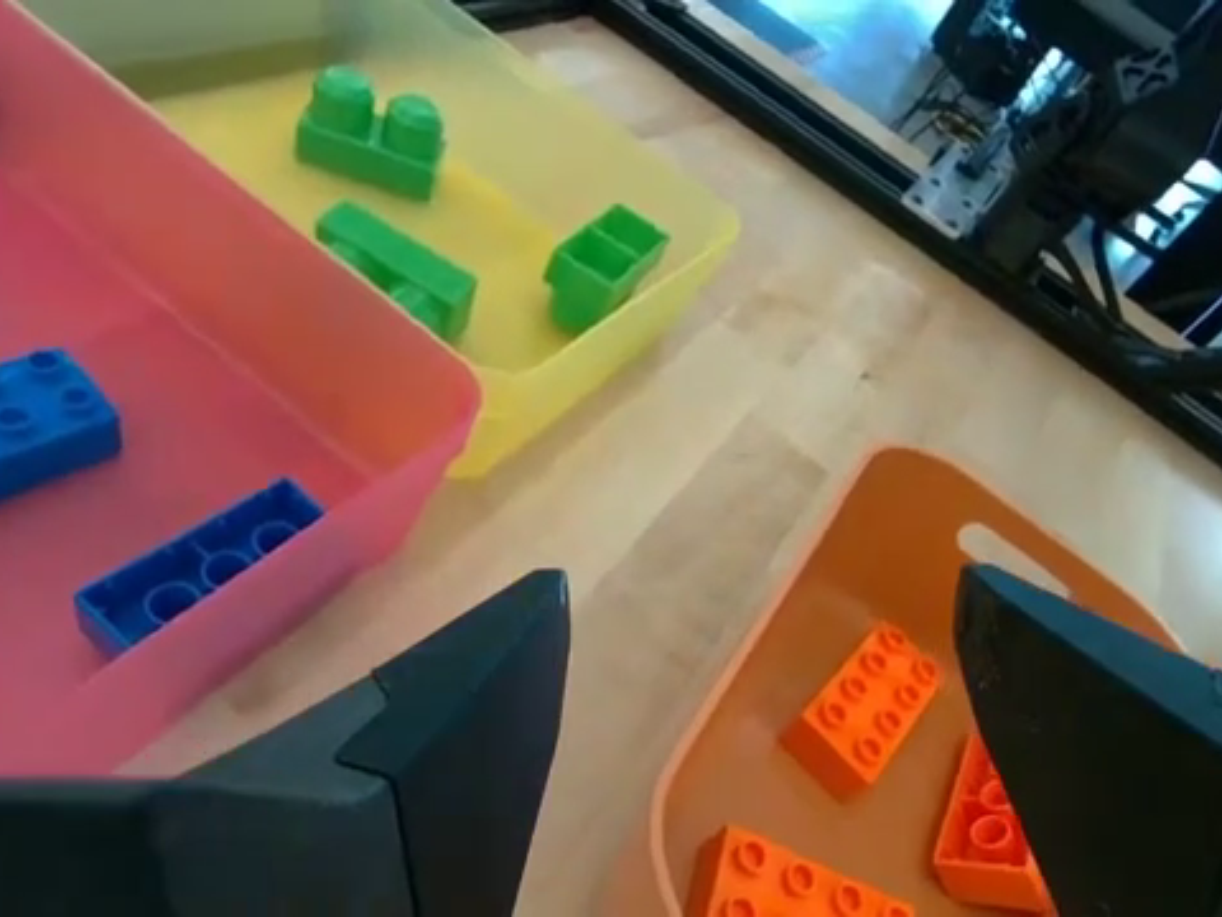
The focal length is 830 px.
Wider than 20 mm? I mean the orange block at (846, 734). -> Yes
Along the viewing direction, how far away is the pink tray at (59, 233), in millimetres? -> 301 mm
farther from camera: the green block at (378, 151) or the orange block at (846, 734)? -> The green block
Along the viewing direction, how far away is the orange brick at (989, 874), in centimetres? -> 25.8 cm
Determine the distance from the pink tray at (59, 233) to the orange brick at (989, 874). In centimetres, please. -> 39.4 cm
